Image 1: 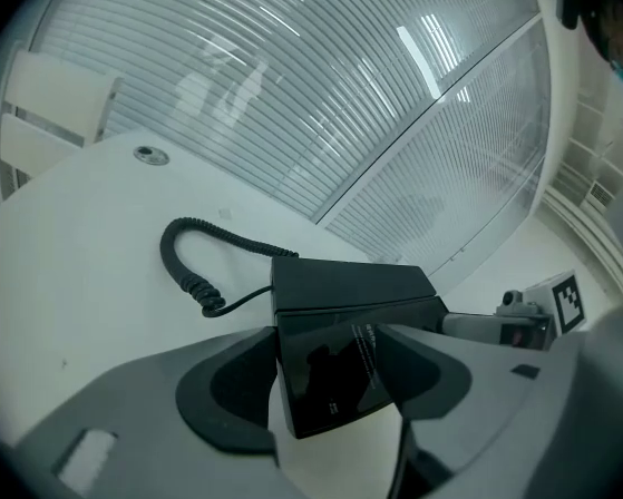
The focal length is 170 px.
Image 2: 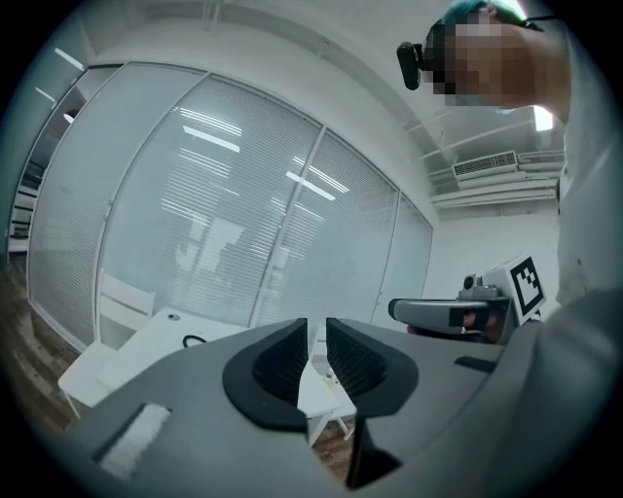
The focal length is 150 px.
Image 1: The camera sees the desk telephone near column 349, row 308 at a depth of 11 cm.
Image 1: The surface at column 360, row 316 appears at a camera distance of 11 cm.
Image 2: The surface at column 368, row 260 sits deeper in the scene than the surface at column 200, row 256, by 52 cm.
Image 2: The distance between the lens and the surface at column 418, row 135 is 157 cm.
